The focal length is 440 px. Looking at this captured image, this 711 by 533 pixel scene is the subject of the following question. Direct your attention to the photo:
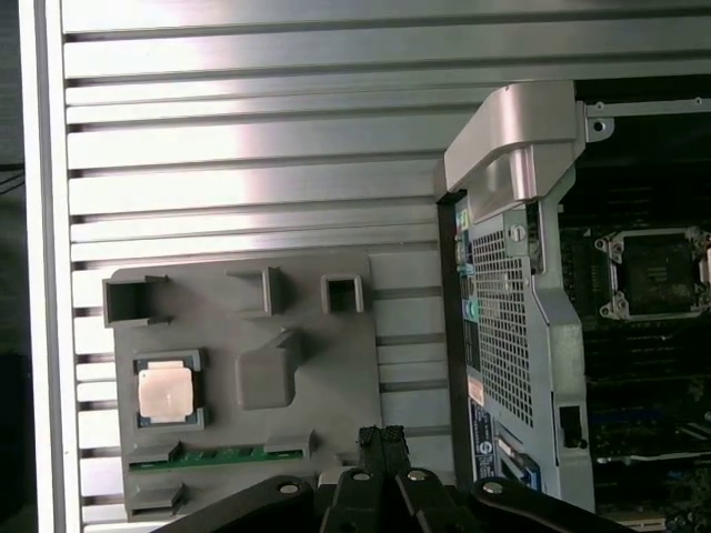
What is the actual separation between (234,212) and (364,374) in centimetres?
17.7

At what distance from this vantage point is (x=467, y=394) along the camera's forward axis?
1.179ft

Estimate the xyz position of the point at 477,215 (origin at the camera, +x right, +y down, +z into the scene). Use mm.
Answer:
(87, -39, 310)

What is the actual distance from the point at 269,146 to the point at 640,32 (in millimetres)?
346

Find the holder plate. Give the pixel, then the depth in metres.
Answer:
(223, 305), 0.369 metres

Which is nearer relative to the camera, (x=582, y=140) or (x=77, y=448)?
(x=582, y=140)

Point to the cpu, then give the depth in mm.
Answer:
(168, 391), 351 mm

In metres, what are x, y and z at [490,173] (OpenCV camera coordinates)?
(0.081, -0.057, 0.260)

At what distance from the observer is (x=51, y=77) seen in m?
0.379

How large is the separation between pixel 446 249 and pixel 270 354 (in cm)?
18.7

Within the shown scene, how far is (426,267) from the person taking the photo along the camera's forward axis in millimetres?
380

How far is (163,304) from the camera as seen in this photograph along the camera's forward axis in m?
0.368

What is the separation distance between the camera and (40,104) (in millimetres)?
380

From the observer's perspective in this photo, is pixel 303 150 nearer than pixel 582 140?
No

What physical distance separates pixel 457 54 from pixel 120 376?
0.400 m

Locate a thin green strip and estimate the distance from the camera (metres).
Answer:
(212, 455), 0.352 metres

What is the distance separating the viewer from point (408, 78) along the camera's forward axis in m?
0.384

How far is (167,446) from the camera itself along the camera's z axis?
355 mm

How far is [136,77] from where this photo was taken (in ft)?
1.251

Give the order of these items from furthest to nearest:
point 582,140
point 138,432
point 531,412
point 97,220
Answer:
point 97,220 > point 138,432 > point 531,412 > point 582,140
